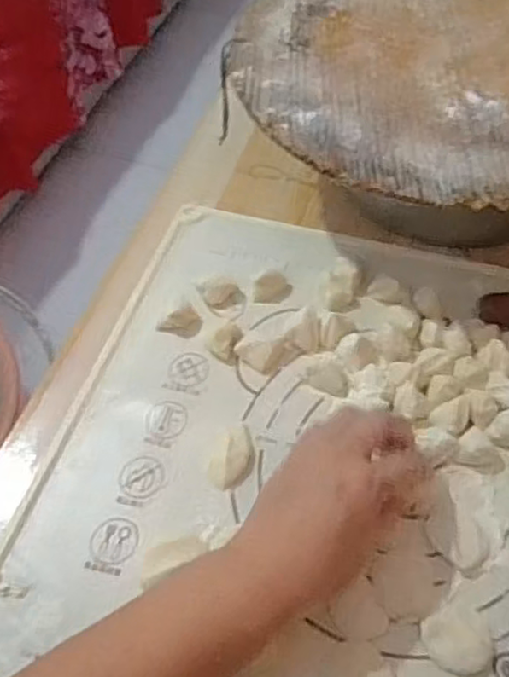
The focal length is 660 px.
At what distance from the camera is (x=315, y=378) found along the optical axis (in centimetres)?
49.2

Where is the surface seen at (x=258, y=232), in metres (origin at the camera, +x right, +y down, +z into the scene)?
(0.004, -0.095, 0.590)

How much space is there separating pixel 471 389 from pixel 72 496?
0.28 meters

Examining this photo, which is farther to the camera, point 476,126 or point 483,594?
point 476,126

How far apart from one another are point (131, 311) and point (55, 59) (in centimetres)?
94.8

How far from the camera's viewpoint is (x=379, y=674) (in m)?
0.38

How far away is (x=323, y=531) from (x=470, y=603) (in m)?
0.12

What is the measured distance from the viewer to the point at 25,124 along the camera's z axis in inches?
49.70

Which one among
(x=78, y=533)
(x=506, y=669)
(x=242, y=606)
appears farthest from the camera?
(x=78, y=533)

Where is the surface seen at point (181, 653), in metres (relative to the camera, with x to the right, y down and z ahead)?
(-0.033, 0.145, 0.316)

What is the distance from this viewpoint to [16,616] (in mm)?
417

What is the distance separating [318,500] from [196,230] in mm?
305

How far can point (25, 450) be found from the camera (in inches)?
18.79

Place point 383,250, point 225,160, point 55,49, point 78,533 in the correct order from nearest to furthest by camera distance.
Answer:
point 78,533, point 383,250, point 225,160, point 55,49

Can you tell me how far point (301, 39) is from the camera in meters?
0.53

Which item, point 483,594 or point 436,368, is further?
point 436,368

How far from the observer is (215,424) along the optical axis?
1.566 feet

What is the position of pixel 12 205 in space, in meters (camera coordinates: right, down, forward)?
(-0.472, -0.264, 1.359)

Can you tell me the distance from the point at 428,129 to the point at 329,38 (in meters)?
0.13

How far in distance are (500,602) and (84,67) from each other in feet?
4.30

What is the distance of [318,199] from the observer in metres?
0.61

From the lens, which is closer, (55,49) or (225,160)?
(225,160)

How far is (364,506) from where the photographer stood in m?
0.36
